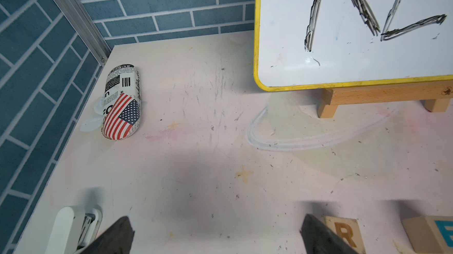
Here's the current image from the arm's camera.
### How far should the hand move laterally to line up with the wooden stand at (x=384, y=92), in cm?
20.7cm right, more or less.

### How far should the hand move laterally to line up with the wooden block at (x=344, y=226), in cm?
12.4cm right, more or less.

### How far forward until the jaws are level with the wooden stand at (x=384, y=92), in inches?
Close to 5.6in.

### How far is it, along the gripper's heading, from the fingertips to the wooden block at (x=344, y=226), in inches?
It's 1.7in.

